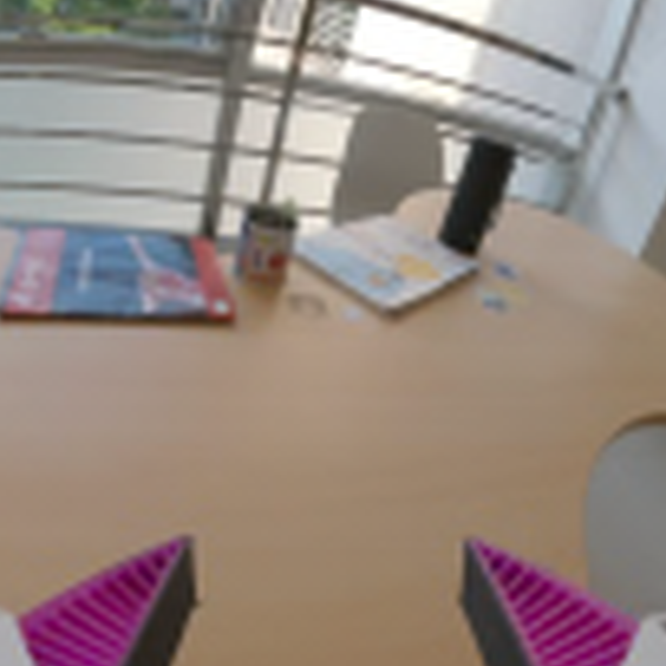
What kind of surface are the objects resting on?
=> They are resting on a light wooden table.
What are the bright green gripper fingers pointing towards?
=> The gripper fingers are magenta, not green; they point towards the table.
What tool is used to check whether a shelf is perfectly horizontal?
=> A spirit level
How far is the table at 316,427 from me, looking through this camera? No need to be exact. Tell me briefly.
=> Around 0.5 meters.
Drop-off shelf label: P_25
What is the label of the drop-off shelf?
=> P_25
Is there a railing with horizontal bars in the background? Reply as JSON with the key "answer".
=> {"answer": "yes"}
